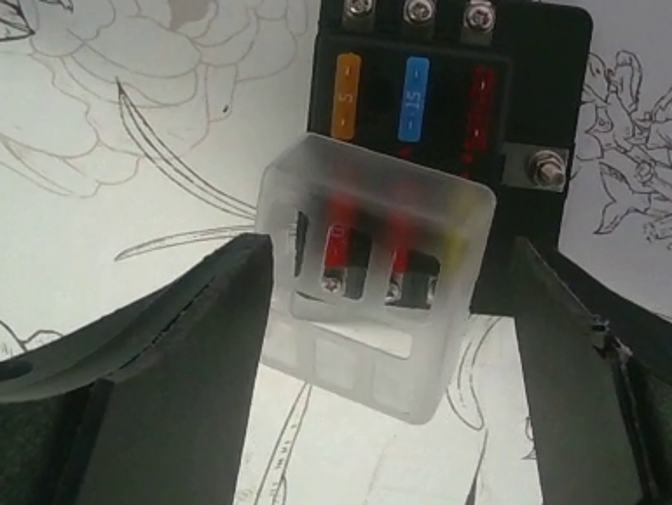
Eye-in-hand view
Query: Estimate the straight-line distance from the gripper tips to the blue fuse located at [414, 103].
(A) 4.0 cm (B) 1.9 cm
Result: (A)
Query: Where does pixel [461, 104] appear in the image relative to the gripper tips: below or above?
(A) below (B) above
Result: (B)
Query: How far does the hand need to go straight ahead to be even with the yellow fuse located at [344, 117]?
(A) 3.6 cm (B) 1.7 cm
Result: (A)
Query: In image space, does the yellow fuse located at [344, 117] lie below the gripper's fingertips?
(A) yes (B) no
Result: (B)
